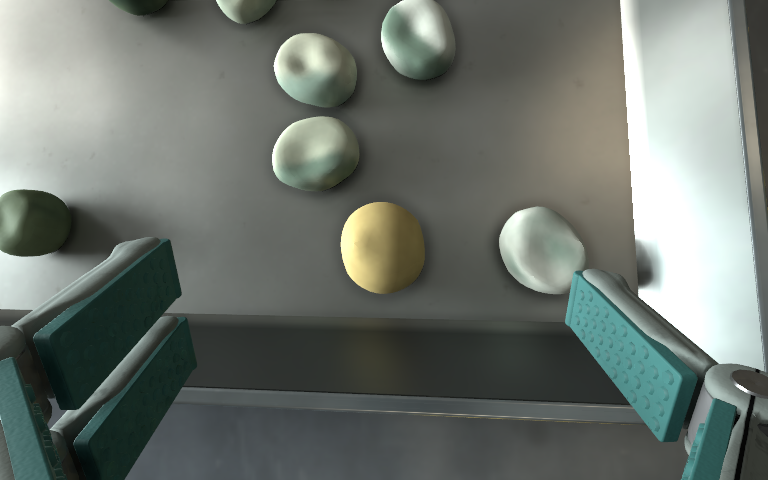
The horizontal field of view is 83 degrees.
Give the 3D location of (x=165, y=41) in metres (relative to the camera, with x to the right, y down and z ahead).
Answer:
(-0.134, -0.122, 0.266)

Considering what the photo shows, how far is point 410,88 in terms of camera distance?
246 mm

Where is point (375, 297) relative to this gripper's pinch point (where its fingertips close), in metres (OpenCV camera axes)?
(-0.003, 0.012, 0.100)

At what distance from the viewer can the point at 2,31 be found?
0.917 feet

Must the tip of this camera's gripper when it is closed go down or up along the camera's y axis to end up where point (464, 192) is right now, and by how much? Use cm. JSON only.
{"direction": "up", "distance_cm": 4.5}

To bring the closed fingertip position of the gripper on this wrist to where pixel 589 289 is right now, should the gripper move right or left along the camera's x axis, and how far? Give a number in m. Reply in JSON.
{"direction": "right", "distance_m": 0.059}

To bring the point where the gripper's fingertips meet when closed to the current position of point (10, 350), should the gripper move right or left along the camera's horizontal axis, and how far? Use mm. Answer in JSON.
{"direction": "left", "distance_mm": 63}

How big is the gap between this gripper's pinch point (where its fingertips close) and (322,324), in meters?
0.10

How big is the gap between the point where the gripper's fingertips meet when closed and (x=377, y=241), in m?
0.07

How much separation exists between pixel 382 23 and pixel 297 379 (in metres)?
0.19

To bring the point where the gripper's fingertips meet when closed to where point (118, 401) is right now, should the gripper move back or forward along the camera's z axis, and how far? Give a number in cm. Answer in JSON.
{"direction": "back", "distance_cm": 3.1}

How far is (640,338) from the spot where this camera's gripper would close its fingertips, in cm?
6.8

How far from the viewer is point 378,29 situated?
254mm

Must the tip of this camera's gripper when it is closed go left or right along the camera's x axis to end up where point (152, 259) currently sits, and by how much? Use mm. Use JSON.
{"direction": "left", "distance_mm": 59}

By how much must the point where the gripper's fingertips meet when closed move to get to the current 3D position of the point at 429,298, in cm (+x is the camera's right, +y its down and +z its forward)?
(2.6, 1.2, 9.7)

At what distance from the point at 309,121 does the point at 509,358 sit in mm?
154

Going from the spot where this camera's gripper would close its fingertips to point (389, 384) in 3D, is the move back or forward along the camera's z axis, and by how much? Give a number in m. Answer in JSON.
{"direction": "forward", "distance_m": 0.064}

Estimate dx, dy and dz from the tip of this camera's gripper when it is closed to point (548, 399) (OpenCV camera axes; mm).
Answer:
(72, 49, 53)

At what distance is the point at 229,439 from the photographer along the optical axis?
262mm

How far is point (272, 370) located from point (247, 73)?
17.1 cm
